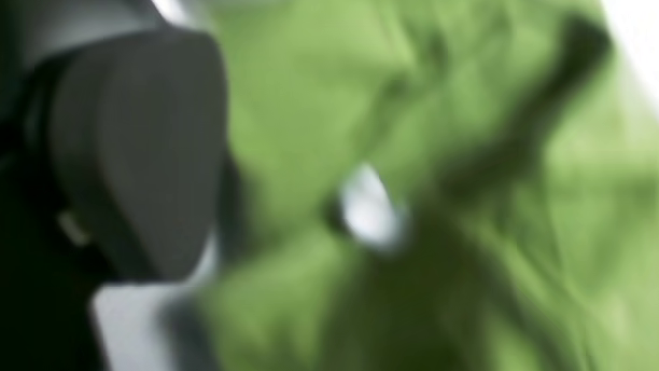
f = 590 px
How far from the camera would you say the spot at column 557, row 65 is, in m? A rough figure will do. roughly 0.19 meters
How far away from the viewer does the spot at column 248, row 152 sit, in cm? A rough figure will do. roughly 20 centimeters
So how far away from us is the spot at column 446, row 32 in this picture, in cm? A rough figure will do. roughly 19 centimeters
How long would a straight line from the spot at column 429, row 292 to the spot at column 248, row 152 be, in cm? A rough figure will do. roughly 8 centimeters
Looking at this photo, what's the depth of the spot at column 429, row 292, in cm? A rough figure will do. roughly 20 centimeters
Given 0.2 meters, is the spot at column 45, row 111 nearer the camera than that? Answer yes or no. yes
